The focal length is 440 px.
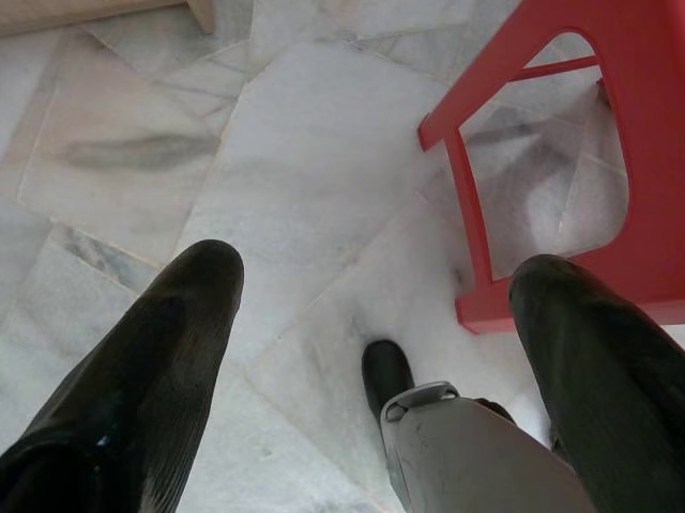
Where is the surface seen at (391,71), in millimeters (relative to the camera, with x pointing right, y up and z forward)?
(75, 292, 697)

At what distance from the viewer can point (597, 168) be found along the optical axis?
0.669 meters

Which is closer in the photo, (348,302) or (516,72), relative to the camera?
(516,72)

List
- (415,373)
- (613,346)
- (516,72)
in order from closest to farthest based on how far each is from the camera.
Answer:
(613,346), (516,72), (415,373)

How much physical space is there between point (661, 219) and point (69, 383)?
30.5 cm

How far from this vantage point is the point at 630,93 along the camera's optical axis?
10.19 inches

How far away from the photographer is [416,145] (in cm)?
67.9

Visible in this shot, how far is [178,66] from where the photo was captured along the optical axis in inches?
27.84

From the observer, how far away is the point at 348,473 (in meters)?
0.625

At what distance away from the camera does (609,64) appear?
270mm

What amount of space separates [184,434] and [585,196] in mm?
726

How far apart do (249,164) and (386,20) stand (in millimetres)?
324

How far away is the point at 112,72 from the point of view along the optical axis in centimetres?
71.0

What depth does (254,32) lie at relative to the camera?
2.328ft

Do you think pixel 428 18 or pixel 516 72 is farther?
pixel 428 18

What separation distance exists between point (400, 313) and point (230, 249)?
569mm

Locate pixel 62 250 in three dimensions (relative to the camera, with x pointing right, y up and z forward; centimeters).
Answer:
(-44.6, 0.2, 68.3)

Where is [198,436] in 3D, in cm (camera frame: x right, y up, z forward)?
(-2.7, -3.4, 7.8)

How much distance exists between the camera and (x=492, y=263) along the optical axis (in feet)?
2.154

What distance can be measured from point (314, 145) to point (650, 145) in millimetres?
500

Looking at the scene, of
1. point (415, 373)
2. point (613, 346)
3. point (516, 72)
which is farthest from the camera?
point (415, 373)

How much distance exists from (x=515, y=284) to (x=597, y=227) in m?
0.662

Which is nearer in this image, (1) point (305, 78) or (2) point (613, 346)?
(2) point (613, 346)
